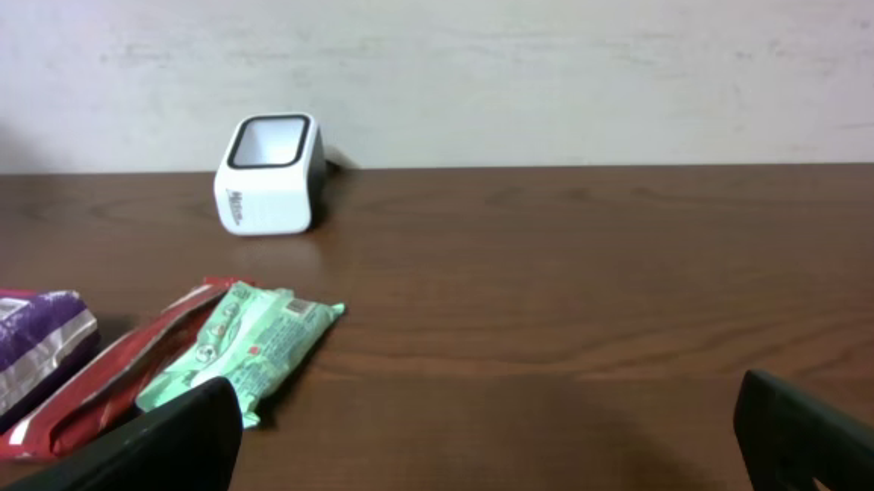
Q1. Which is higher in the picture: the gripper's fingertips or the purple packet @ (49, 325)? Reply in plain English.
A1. In the picture, the purple packet @ (49, 325) appears higher than the gripper's fingertips.

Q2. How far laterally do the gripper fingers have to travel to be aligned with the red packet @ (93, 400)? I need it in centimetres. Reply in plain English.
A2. With respect to the gripper tips, the lateral displacement of the red packet @ (93, 400) is 21.7 centimetres left.

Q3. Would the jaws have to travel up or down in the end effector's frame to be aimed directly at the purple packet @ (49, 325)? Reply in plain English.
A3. To aim directly at the purple packet @ (49, 325), the end effector must shift, in its own frame, down.

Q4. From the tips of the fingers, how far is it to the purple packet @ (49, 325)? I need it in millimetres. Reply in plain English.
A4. The separation between the fingertips and the purple packet @ (49, 325) measures 347 millimetres.

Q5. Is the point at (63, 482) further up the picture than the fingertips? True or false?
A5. False.

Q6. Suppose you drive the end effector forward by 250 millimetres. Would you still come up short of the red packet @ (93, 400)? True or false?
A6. False

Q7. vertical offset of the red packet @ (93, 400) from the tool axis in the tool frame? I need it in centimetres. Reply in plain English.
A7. The TCP, moving up or down in the tool frame to center on the red packet @ (93, 400), needs to go 12.2 centimetres down.

